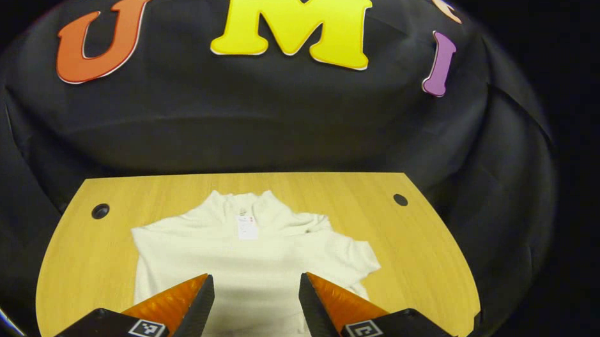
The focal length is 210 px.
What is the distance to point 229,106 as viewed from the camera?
1.249 feet

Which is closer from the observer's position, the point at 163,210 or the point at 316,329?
the point at 316,329

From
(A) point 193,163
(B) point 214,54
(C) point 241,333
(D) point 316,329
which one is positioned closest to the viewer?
(D) point 316,329

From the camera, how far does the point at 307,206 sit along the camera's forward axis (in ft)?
1.583

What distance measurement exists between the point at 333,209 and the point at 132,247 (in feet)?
1.542

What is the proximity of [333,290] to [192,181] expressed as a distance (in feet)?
1.533

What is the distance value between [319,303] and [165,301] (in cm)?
9.8

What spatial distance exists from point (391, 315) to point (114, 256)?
0.459m

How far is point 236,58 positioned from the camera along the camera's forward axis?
323 mm

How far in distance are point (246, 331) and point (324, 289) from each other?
0.760 ft

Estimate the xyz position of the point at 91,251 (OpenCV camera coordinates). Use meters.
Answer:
(-0.437, 0.184, 0.223)

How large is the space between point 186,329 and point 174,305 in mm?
24

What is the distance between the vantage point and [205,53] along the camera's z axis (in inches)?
11.85

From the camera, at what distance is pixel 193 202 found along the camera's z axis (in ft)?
1.375

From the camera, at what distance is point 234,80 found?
349mm

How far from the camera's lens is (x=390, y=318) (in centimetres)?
7.0

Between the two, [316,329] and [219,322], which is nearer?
[316,329]

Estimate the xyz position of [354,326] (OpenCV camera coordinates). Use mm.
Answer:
(32, 82, 67)

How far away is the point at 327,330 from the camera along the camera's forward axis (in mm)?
76

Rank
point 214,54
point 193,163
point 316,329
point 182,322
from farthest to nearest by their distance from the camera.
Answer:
point 193,163
point 214,54
point 316,329
point 182,322

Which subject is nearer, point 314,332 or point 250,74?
point 314,332

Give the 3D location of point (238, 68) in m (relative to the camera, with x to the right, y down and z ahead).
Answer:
(-0.104, -0.221, 0.336)

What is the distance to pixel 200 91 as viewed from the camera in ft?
1.136
